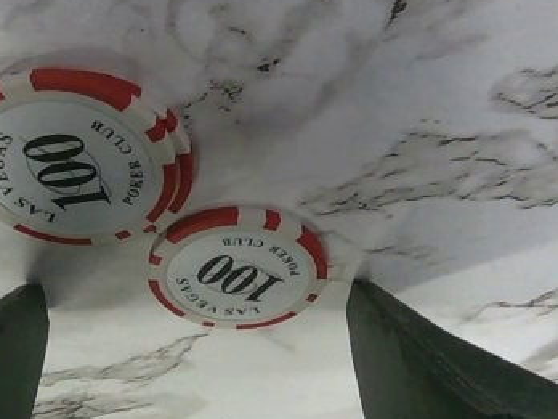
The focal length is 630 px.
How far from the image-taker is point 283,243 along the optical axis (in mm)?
138

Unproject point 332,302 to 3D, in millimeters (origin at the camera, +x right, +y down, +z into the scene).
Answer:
(13, 23, 154)

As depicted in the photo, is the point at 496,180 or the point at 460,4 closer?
the point at 460,4

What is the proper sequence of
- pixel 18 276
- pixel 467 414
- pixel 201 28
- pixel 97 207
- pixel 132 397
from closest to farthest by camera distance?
pixel 467 414
pixel 201 28
pixel 97 207
pixel 18 276
pixel 132 397

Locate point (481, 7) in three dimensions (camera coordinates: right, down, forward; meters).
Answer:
(0.031, -0.031, 0.101)

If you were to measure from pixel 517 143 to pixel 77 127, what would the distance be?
8.0cm

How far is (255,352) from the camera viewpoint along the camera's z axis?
169 millimetres

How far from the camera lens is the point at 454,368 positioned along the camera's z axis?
9.2 cm

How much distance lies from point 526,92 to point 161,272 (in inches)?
3.27

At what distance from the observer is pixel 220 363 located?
0.17 metres

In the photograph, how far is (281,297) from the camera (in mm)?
152

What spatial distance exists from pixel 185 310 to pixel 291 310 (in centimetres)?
2.6

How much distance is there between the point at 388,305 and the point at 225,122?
0.05 m

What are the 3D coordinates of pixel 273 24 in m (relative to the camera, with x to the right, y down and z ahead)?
(-0.001, -0.029, 0.100)

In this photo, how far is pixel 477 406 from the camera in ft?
0.25

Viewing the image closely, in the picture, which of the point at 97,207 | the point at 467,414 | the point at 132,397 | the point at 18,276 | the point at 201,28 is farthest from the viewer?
the point at 132,397

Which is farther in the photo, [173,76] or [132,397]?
[132,397]

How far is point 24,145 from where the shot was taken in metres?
0.11

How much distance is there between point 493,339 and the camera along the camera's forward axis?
6.68 inches

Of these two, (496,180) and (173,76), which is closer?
(173,76)

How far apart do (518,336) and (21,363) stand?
12.3 centimetres

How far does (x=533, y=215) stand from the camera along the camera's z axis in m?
0.14

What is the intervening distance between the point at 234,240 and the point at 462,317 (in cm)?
6.4
